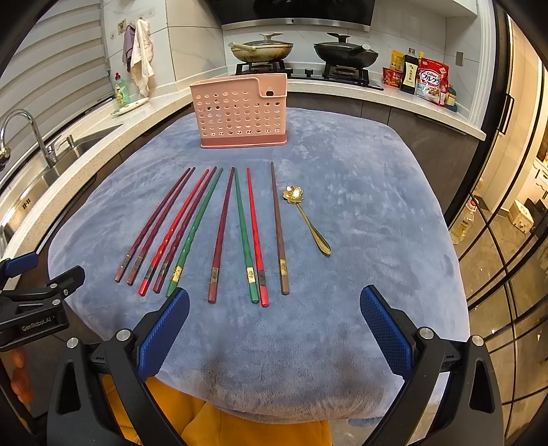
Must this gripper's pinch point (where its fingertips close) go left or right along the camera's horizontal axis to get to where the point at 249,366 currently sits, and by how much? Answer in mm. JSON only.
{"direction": "left", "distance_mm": 24}

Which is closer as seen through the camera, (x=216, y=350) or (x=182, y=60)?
(x=216, y=350)

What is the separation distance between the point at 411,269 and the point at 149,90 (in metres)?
1.198

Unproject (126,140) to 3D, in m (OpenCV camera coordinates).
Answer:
(-0.418, -0.252, 0.448)

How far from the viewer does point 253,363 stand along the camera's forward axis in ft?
0.527

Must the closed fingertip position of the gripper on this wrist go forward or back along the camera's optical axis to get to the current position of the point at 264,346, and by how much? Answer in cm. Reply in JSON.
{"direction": "forward", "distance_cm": 4.3}

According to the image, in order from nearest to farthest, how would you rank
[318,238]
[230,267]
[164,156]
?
1. [230,267]
2. [318,238]
3. [164,156]

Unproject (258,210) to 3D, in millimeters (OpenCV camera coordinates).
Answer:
(-23, -27, 286)

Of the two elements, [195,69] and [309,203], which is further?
[195,69]

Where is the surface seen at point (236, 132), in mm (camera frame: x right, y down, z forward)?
(-77, -195, 385)

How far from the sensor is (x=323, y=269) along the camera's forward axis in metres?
0.225

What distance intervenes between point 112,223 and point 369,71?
143.8 centimetres

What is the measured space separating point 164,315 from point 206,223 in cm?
20.0

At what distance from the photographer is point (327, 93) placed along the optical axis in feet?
2.198

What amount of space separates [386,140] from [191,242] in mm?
480

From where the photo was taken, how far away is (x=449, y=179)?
2.557 ft

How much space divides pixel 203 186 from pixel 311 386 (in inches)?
12.03

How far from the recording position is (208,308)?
196 millimetres

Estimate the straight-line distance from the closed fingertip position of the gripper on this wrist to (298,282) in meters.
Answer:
0.091

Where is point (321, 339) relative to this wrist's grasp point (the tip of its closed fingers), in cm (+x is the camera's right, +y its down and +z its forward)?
(4.1, 6.4, 4.5)

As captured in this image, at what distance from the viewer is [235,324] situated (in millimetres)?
186

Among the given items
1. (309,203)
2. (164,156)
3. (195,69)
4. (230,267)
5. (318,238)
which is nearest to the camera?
(230,267)

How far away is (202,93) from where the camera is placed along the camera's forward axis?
1.060ft

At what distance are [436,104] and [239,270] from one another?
46.80 inches

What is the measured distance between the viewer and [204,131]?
15.27 inches

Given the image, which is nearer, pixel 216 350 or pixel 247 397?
pixel 247 397

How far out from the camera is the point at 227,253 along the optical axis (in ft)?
0.793
